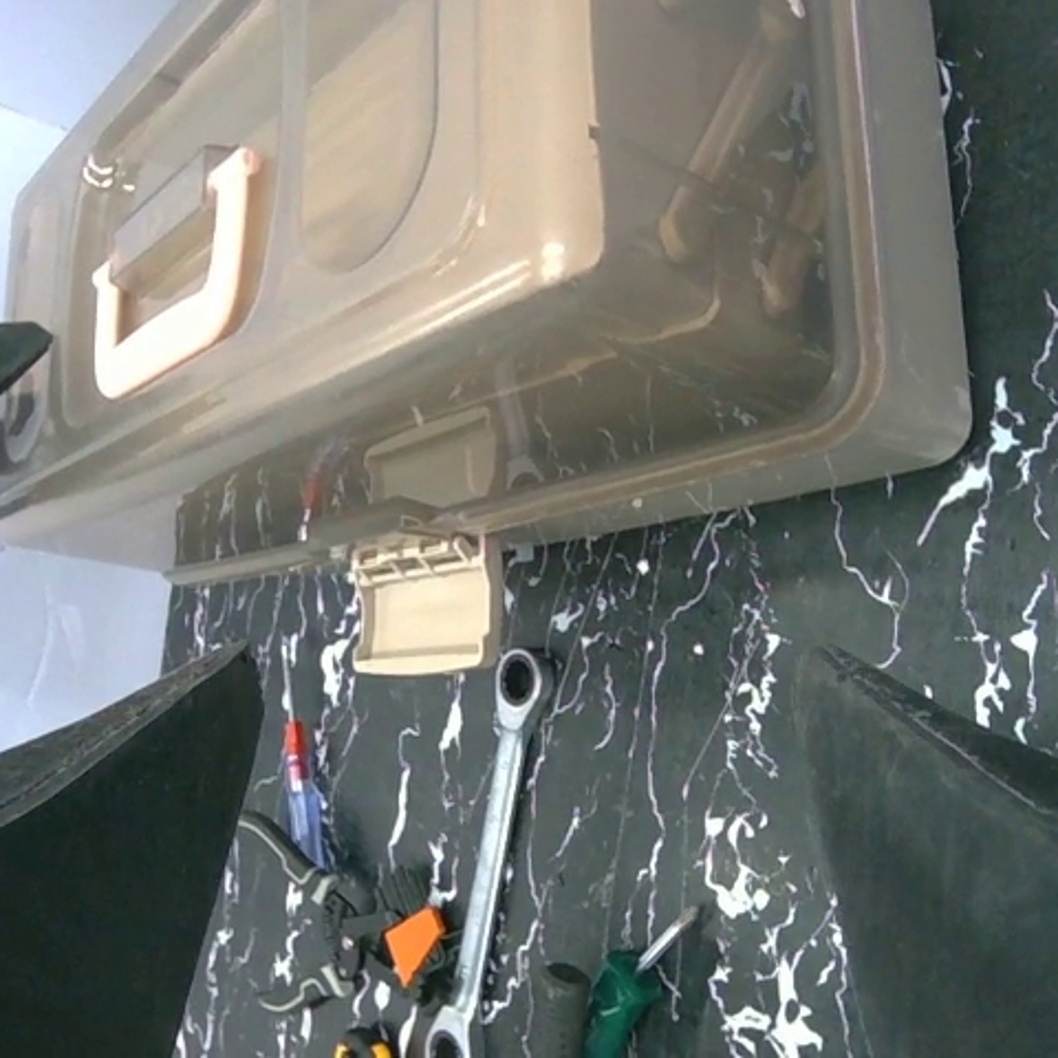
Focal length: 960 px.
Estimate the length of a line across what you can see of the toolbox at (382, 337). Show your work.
Actual size ≈ 35.4 cm
Edge pixels: (56, 337), (962, 337)
Size in pixels = 962 - 56 = 906 px
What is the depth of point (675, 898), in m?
0.409
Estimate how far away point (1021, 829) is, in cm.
8.0
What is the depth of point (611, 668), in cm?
45.0
